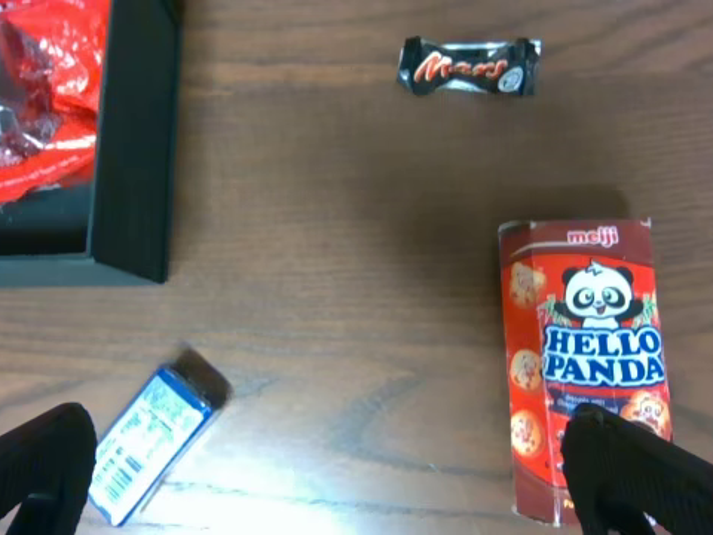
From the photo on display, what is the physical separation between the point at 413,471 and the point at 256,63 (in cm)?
26.8

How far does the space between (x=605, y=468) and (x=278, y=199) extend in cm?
24.2

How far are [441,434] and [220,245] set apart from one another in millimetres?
168

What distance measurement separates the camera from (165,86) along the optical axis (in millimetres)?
294

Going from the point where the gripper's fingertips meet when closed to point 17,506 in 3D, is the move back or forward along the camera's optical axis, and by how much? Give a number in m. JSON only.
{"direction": "back", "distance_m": 0.020}

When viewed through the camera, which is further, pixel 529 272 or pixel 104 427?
pixel 104 427

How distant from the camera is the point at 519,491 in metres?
0.238

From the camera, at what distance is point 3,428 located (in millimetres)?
269

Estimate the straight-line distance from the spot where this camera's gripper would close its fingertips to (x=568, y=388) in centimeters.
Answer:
17.3

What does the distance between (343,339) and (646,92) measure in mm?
239

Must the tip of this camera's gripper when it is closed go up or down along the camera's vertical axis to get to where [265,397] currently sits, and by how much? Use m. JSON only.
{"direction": "down", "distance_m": 0.040}

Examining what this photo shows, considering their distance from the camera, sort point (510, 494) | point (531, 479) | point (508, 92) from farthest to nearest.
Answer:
point (508, 92) > point (510, 494) > point (531, 479)

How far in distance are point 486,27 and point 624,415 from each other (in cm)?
24.2

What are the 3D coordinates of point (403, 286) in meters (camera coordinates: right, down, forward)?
(0.027, 0.011, 0.283)

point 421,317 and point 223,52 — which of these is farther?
point 223,52

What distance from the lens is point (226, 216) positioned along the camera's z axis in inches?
11.52

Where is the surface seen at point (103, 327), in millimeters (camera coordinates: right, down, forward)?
(-152, 36, 280)

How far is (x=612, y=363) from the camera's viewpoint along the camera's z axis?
0.229 meters

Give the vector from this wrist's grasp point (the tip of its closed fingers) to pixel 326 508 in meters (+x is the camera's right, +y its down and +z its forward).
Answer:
(-0.011, 0.096, 0.166)

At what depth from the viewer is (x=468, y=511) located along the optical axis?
260 mm

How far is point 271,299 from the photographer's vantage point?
0.927ft

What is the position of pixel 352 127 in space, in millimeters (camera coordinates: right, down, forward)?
(-3, -88, 303)

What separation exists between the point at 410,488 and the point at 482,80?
23.7cm

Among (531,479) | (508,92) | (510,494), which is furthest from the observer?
(508,92)

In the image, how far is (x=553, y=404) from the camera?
0.229m

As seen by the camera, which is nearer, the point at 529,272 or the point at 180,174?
the point at 529,272

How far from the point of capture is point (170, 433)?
0.809 feet
